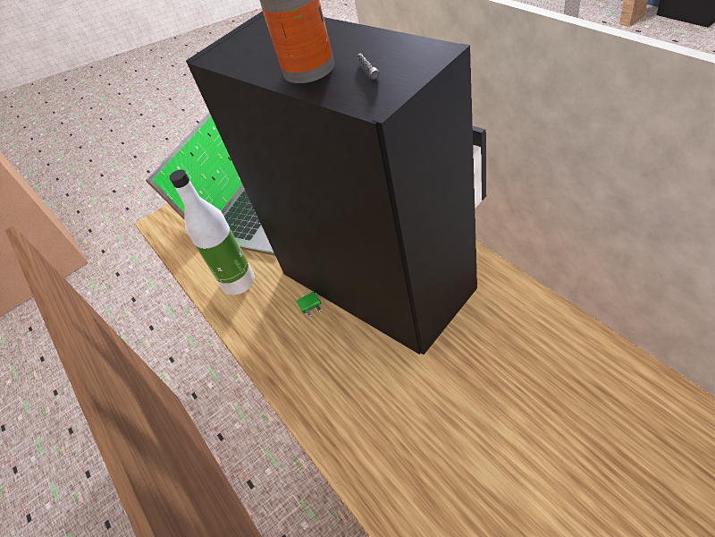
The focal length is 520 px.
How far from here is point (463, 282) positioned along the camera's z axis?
3.123 feet

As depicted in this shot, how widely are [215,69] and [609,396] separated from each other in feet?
2.55

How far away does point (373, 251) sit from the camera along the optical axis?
795 millimetres

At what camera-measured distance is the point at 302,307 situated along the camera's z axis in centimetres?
105.3

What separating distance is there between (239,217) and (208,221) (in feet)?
0.95

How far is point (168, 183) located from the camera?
1.19 m

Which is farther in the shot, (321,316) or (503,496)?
(321,316)

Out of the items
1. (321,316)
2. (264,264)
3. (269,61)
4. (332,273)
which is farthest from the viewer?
(264,264)

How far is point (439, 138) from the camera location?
2.251 feet

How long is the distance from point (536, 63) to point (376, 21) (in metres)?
0.52

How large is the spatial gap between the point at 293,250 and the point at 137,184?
2.01 metres

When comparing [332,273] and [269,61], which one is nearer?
[269,61]

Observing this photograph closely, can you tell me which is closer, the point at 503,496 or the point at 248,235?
the point at 503,496

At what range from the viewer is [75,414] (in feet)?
6.06

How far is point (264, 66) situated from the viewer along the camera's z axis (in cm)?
72.1

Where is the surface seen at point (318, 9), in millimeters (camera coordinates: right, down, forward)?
(-46, -308, 624)

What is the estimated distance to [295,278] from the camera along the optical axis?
1112 millimetres

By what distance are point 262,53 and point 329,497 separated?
1218mm

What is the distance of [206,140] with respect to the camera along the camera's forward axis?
1275 mm

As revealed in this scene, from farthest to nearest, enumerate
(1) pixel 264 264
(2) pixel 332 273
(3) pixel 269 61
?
(1) pixel 264 264 → (2) pixel 332 273 → (3) pixel 269 61

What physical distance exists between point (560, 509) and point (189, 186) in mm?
791

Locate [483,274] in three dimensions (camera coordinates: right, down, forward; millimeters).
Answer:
(250, 12, 1038)

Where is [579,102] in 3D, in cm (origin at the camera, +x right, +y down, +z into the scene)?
(43.6, -32.5, 103.0)
